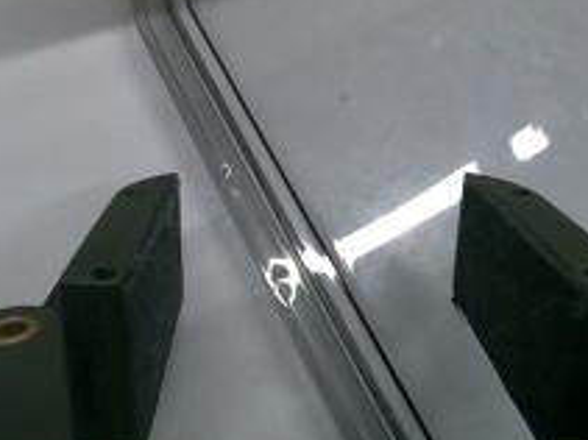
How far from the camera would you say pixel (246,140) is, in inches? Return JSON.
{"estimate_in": 5.0}
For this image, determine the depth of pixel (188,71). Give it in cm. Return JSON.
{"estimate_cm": 13.1}
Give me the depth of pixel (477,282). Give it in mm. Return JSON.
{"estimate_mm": 91}
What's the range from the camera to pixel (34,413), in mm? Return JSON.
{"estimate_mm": 52}
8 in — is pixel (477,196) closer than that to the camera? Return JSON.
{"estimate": true}
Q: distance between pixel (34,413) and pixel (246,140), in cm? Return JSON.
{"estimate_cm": 8.3}
